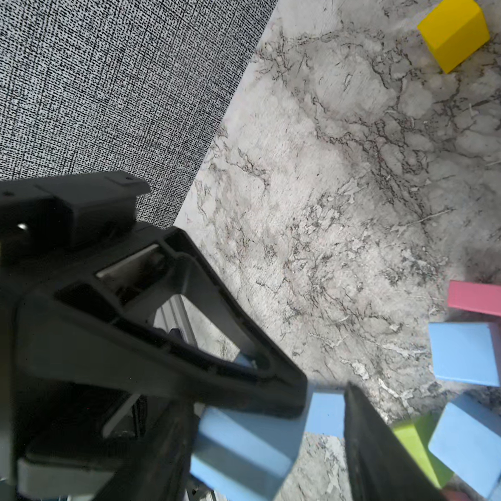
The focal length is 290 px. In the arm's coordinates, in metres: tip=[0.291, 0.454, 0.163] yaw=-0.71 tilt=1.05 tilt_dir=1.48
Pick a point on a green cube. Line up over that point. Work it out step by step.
Green cube: pixel (415, 432)
Where the gripper would land: (271, 405)
Offset right in the image: about -0.002 m
Offset up in the image: about -0.028 m
Image right, in the arm's axes = (cos(yaw), sin(yaw)) = (cos(-0.71), sin(-0.71)) = (0.758, -0.652)
Image up, in the arm's axes = (-sin(yaw), cos(yaw)) = (0.652, 0.758)
Move = offset right * image right + offset up * image up = -0.002 * (0.758, -0.652) + (-0.028) * (0.652, 0.758) = (-0.020, -0.020) m
Target = tip + move = (0.291, 0.454) + (-0.020, -0.020) = (0.271, 0.434) m
Distance to move = sqrt((-0.020)^2 + (-0.020)^2) = 0.028 m
Already lined up (within 0.02 m)? 0.028 >= 0.02, so no
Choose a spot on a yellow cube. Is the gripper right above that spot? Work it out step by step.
Yellow cube: pixel (454, 32)
Where the gripper would land: (271, 405)
Offset right in the image: about 0.061 m
Offset up in the image: about 0.208 m
Image right, in the arm's axes = (cos(yaw), sin(yaw)) = (cos(-0.71), sin(-0.71)) = (0.758, -0.652)
Image up, in the arm's axes = (-sin(yaw), cos(yaw)) = (0.652, 0.758)
Move = offset right * image right + offset up * image up = 0.061 * (0.758, -0.652) + 0.208 * (0.652, 0.758) = (0.182, 0.118) m
Target = tip + move = (0.291, 0.454) + (0.182, 0.118) = (0.473, 0.572) m
Distance to move = sqrt(0.182^2 + 0.118^2) = 0.217 m
Lined up (within 0.02 m)? 0.217 >= 0.02, so no
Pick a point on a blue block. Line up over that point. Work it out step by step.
Blue block: pixel (474, 438)
Where the gripper would land: (271, 405)
Offset right in the image: about 0.028 m
Offset up in the image: about -0.025 m
Image right, in the arm's axes = (cos(yaw), sin(yaw)) = (cos(-0.71), sin(-0.71)) = (0.758, -0.652)
Image up, in the arm's axes = (-sin(yaw), cos(yaw)) = (0.652, 0.758)
Move = offset right * image right + offset up * image up = 0.028 * (0.758, -0.652) + (-0.025) * (0.652, 0.758) = (0.005, -0.037) m
Target = tip + move = (0.291, 0.454) + (0.005, -0.037) = (0.296, 0.417) m
Distance to move = sqrt(0.005^2 + (-0.037)^2) = 0.037 m
Already lined up (within 0.02 m)? 0.037 >= 0.02, so no
